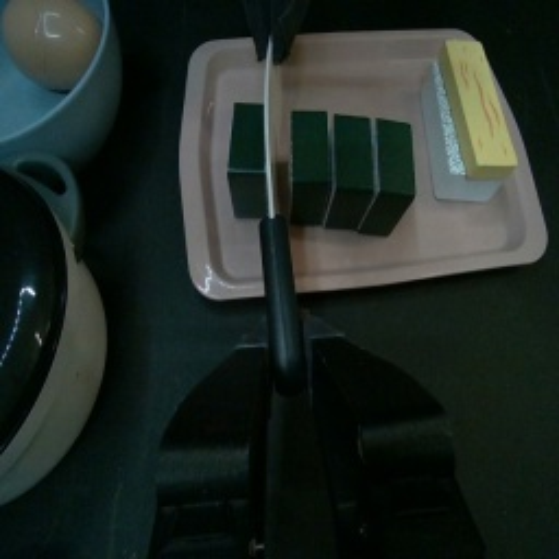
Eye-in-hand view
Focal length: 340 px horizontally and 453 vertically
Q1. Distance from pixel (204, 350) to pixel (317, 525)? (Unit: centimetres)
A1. 8.4 cm

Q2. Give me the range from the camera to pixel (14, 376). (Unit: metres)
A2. I'd say 0.113 m.

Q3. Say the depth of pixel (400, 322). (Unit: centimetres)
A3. That's 18.6 cm.

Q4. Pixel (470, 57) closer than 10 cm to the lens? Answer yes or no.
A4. No

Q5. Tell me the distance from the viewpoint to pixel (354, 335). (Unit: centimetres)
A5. The camera is 18.3 cm from pixel (354, 335).

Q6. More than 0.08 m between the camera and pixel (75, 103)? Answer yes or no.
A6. Yes

